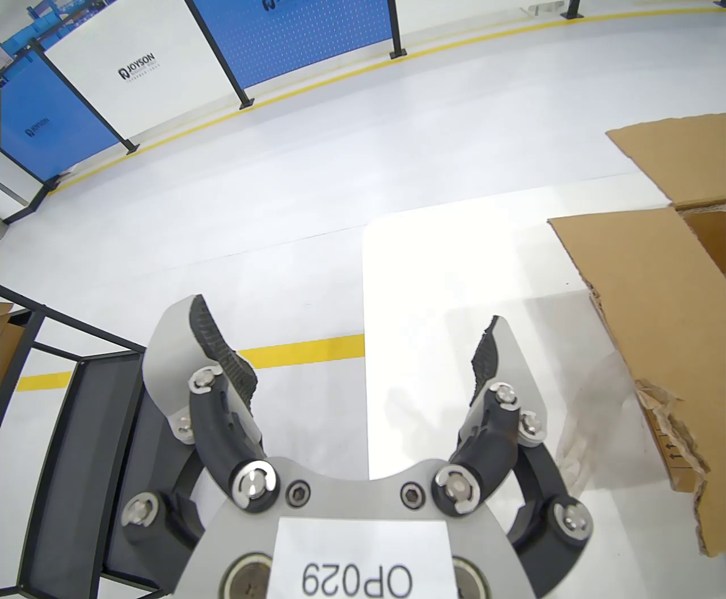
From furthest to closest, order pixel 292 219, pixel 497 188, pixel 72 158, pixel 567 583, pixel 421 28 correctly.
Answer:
1. pixel 72 158
2. pixel 421 28
3. pixel 292 219
4. pixel 497 188
5. pixel 567 583

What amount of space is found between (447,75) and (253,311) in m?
2.073

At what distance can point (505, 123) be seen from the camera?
146.7 centimetres

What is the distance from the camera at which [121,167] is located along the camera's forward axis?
2415 millimetres

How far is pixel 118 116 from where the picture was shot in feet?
7.468

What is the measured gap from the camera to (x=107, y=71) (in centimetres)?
197.8

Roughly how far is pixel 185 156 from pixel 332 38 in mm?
1505

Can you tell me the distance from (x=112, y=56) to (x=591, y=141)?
3.385m

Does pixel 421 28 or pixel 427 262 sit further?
pixel 421 28

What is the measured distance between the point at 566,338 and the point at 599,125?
68.36 inches

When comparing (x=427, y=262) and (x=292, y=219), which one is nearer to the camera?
(x=427, y=262)

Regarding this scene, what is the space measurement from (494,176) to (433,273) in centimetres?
122.8

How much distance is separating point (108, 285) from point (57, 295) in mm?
516

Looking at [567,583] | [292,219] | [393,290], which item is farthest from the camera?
[292,219]

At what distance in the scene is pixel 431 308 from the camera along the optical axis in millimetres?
392

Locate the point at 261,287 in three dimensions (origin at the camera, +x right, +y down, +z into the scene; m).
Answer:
(-0.452, -0.095, 1.345)

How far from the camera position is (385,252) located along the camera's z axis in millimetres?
456

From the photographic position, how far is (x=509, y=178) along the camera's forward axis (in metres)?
1.290

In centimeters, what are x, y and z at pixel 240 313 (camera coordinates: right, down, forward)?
(-53.8, 3.6, 130.3)

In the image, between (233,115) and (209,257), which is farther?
(233,115)

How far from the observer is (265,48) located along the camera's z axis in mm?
2031

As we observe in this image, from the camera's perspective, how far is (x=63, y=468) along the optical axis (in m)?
0.743

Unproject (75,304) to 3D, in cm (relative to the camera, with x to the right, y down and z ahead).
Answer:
(-177.6, -1.1, 163.5)
